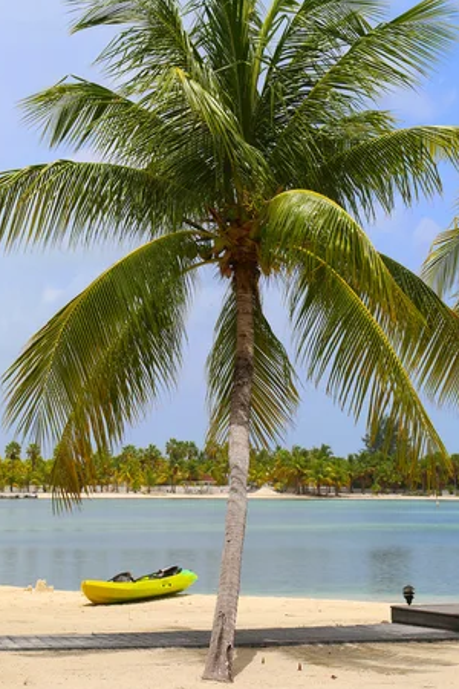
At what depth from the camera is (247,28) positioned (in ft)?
37.2

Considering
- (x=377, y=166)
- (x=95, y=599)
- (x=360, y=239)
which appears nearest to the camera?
(x=360, y=239)

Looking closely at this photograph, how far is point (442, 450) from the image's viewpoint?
10.5 meters

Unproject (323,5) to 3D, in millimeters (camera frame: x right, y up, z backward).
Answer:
(971, 3498, -11728)

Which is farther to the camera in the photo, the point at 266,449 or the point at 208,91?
the point at 266,449

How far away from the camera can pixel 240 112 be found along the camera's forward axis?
1133cm

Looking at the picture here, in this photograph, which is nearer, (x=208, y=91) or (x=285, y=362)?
(x=208, y=91)

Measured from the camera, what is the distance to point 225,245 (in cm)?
1140

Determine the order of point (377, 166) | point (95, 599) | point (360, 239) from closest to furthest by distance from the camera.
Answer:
1. point (360, 239)
2. point (377, 166)
3. point (95, 599)

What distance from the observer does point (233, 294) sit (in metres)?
12.6

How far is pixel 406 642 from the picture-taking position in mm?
12906

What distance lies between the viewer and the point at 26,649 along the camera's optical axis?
464 inches

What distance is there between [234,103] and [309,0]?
1399 mm

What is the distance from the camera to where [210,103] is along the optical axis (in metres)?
10.2

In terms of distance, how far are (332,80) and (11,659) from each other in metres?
6.58

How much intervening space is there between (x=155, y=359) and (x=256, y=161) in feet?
8.34

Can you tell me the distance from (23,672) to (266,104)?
19.6ft

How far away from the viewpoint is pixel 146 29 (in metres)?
11.3

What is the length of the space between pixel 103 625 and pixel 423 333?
919 cm

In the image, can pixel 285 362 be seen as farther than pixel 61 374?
Yes

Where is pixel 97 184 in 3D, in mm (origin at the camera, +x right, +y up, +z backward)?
(-1300, 1571, -11227)

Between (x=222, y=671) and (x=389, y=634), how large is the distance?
11.3 ft

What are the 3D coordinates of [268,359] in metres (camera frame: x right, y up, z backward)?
(0.44, -0.16, -13.00)
